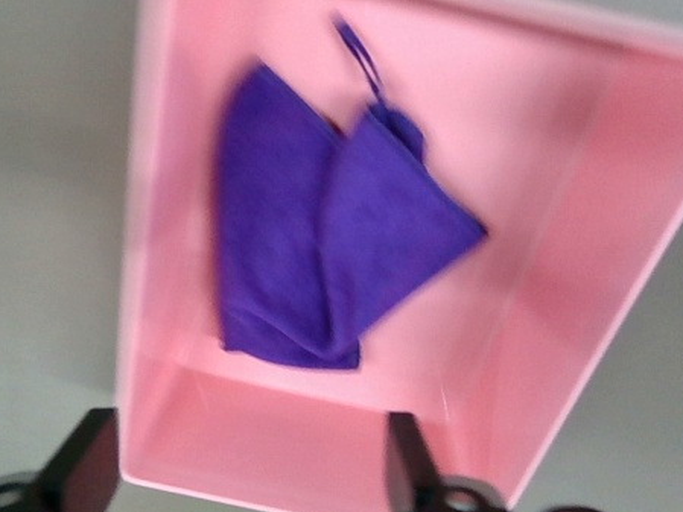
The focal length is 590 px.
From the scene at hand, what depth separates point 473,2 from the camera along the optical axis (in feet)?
1.024

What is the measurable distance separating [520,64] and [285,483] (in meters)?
0.300

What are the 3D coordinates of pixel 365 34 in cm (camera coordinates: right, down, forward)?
(1.3, -12.4, 32.4)

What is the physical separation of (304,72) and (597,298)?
202 millimetres

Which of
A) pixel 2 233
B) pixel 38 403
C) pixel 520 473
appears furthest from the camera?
pixel 38 403

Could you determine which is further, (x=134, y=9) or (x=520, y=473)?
(x=520, y=473)

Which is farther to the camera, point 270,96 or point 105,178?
point 105,178

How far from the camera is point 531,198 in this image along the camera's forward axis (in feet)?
1.230

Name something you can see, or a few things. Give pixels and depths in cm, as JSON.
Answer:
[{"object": "pink bin", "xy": [152, 158], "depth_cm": 26.9}]

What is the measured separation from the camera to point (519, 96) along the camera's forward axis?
1.121 ft

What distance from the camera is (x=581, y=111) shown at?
1.135 ft

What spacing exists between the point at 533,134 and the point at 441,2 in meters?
0.096

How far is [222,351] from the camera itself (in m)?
0.441

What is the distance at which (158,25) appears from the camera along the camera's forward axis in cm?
23.9

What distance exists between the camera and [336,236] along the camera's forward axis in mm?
363

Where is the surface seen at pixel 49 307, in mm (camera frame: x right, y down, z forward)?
(-219, 39, 427)

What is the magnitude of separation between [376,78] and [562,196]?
137mm

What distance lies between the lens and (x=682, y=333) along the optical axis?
0.427 m
